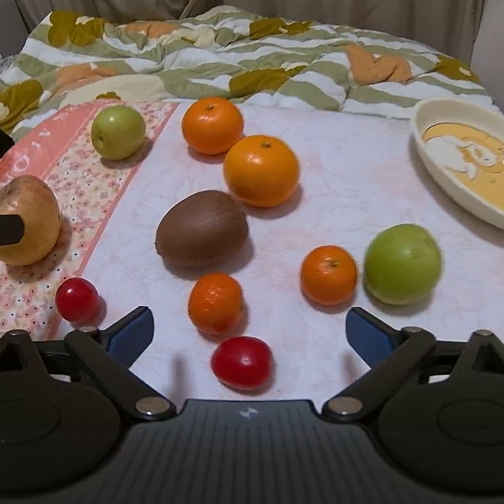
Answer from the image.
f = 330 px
If the robot finishes with the green fruit @ (x=402, y=264) and moves on to the red cherry tomato @ (x=241, y=363), is its sideways motion in the image to the left or right? left
Suppose a robot must pull the green fruit @ (x=402, y=264), not push it, so it ends up further off-centre in the image. Which side of the green fruit @ (x=402, y=264) should the gripper hold, right or left? right
If this image loads line by line from the bottom up, which of the red cherry tomato @ (x=241, y=363) or the green fruit @ (x=402, y=264) appears on screen first? the red cherry tomato
